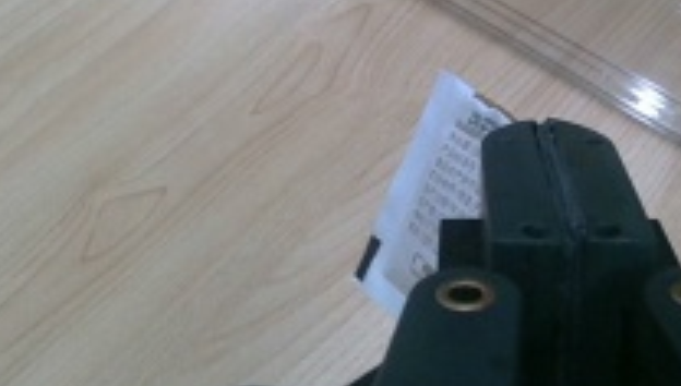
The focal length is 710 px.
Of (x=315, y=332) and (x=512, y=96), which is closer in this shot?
(x=315, y=332)

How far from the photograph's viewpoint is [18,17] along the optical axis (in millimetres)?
289

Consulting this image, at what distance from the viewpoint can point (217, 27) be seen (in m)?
0.27

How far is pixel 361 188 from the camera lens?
0.755 feet

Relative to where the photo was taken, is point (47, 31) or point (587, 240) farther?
point (47, 31)

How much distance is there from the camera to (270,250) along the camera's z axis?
225 millimetres

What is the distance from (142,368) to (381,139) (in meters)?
0.10

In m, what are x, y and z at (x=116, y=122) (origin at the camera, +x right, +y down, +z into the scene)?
(-0.075, -0.025, 0.258)

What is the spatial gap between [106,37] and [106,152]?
0.168ft

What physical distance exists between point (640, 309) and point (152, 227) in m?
0.19

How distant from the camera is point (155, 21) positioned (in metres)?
0.28

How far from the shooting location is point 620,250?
0.08m

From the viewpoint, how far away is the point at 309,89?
25.2 centimetres

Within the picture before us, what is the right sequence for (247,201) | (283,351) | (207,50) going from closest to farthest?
(283,351), (247,201), (207,50)

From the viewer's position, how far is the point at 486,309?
70mm

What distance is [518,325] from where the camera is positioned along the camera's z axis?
6.8 centimetres

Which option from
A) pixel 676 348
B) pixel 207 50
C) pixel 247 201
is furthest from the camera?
pixel 207 50

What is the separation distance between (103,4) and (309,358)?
0.538 feet

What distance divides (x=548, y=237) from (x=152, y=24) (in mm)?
229

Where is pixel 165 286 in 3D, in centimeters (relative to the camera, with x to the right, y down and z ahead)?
(-5.0, 2.7, 22.5)

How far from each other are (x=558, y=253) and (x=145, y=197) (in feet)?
0.60

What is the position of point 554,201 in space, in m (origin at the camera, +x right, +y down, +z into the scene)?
(0.027, 0.001, 0.087)

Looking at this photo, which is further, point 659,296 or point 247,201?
point 247,201
